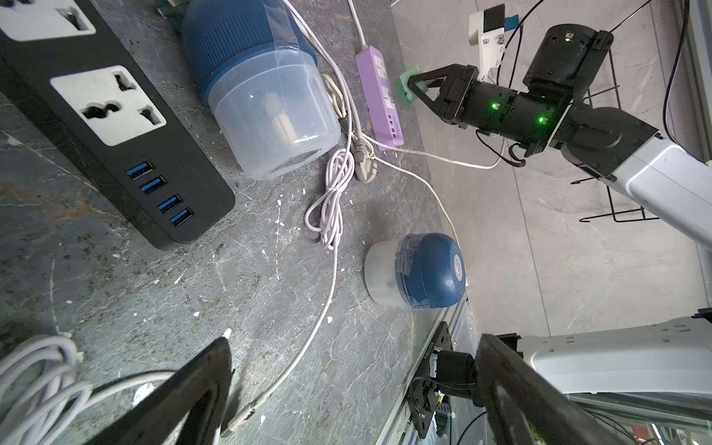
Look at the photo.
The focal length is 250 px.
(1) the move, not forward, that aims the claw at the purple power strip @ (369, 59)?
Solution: right 2.4 centimeters, then up 11.4 centimeters
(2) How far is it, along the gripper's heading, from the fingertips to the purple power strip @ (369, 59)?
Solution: 41.2 centimeters
